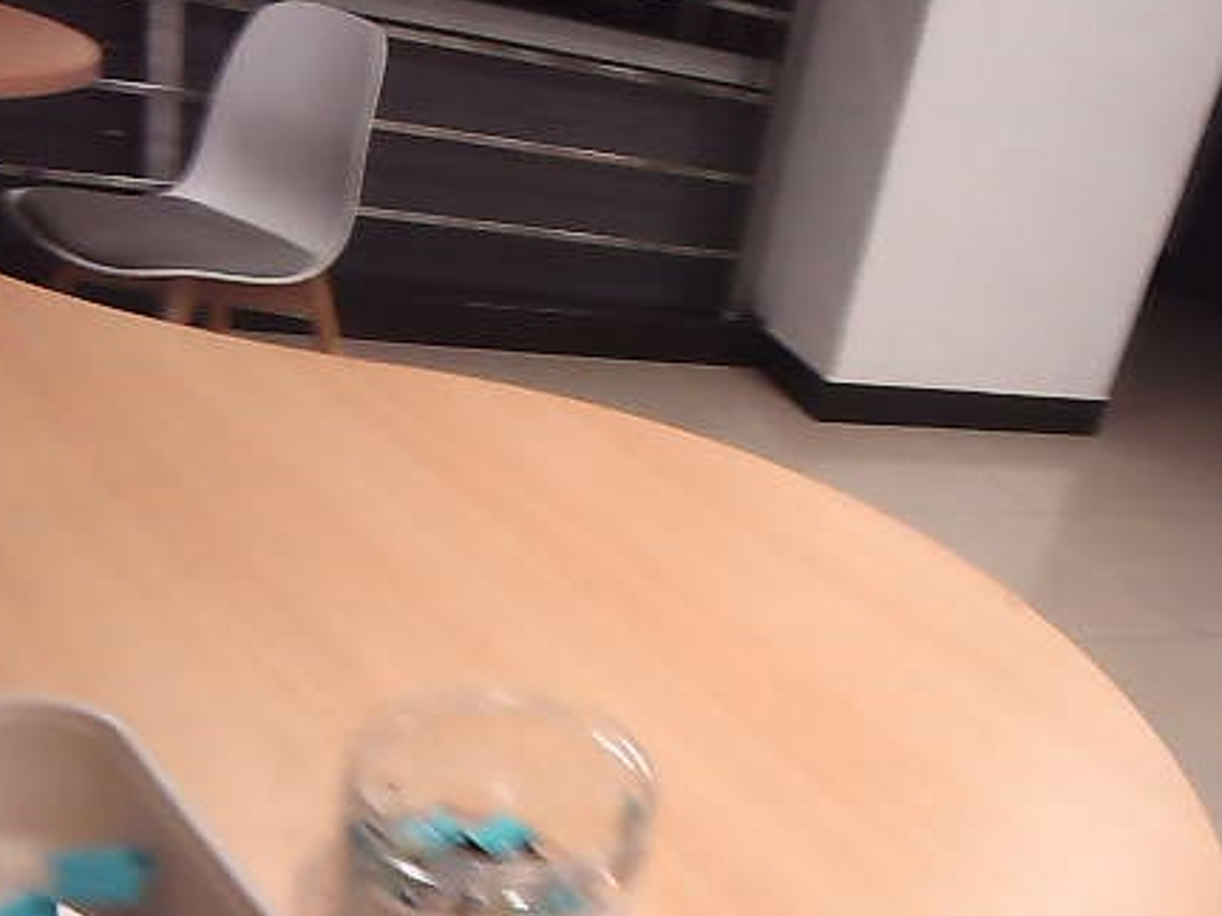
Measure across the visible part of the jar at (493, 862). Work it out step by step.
Real span: about 8.9 cm
Edges: (350, 840), (633, 885)
Apparent span = sqrt((633 - 350)^2 + (885 - 840)^2) = 287 px
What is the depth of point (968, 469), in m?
3.441
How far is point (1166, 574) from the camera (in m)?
3.061
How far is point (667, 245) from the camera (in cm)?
360.8
